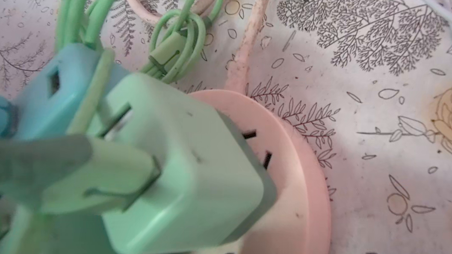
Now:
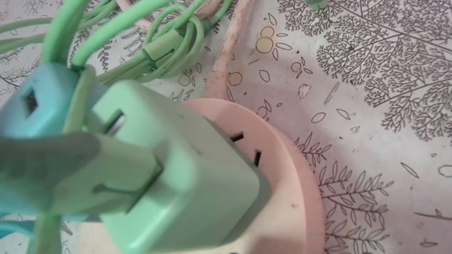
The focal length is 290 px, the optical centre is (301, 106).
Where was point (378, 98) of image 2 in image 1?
[328, 40]
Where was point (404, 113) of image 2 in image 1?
[350, 50]
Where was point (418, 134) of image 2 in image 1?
[361, 65]
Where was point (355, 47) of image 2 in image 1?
out of view
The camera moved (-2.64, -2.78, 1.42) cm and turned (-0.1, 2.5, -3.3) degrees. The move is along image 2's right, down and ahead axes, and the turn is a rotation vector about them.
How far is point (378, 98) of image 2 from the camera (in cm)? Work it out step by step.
In image 1: (328, 40)
Lens distortion: small
With the camera's turn undone = (328, 40) rotated by (0.1, -2.5, 3.3) degrees = (319, 41)
Shift in x = 319 - 378 = -59 px
Pixels from centre = 319 - 301 = 18 px
Depth = (focal length · move right - pixels from centre · move ahead) / shift = (290 · (-2.64) - 18 · 1.42) / (-59) = (-765.6 - 25.56) / (-59) = -791.16 / (-59) = 13.4 cm
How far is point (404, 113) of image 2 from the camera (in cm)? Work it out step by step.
In image 1: (350, 50)
Lens distortion: small
With the camera's turn undone = (350, 50) rotated by (0.1, -2.5, 3.3) degrees = (340, 52)
Shift in x = 340 - 404 = -64 px
Pixels from centre = 340 - 301 = 39 px
Depth = (focal length · move right - pixels from centre · move ahead) / shift = (290 · (-2.64) - 39 · 1.42) / (-64) = (-765.6 - 55.38) / (-64) = -820.98 / (-64) = 12.8 cm
